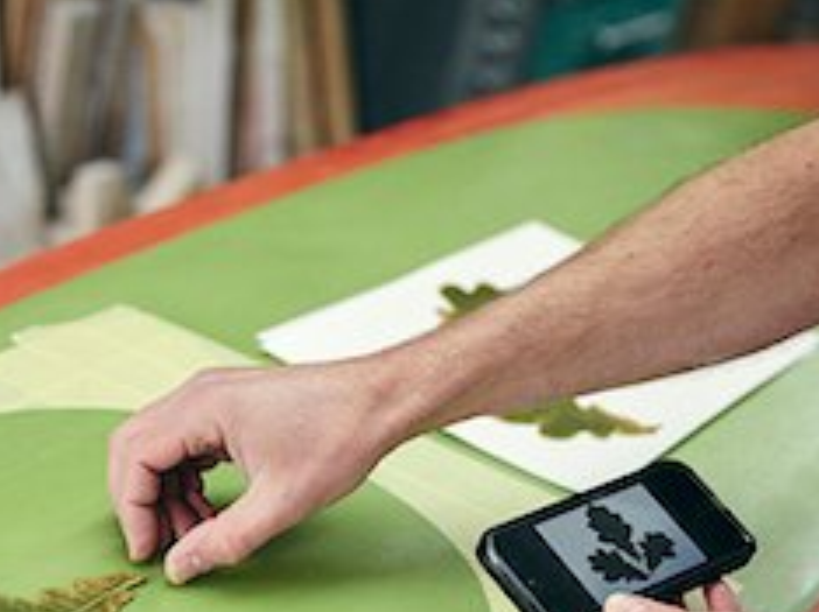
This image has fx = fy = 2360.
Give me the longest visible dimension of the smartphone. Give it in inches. Estimated 4.4 inches.
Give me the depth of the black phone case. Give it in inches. Roughly 41.5 inches.
